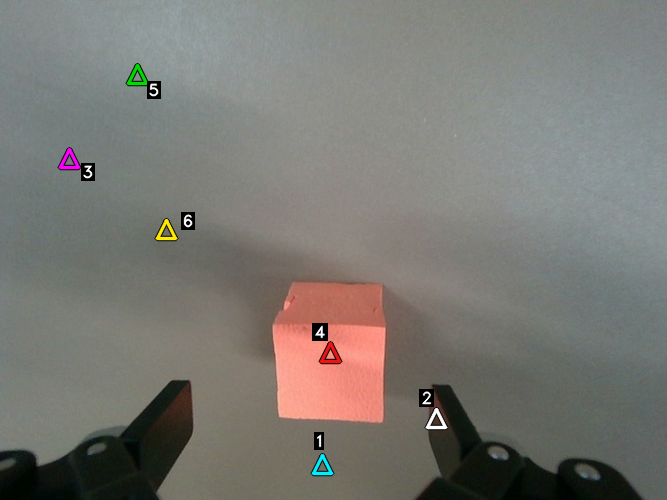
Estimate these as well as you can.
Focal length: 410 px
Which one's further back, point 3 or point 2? point 3
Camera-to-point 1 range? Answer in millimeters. 305
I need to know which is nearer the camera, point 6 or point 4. point 4
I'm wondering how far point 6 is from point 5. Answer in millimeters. 96
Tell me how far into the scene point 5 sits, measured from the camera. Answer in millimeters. 242
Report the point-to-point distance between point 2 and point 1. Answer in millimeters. 199
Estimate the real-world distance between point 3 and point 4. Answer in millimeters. 211
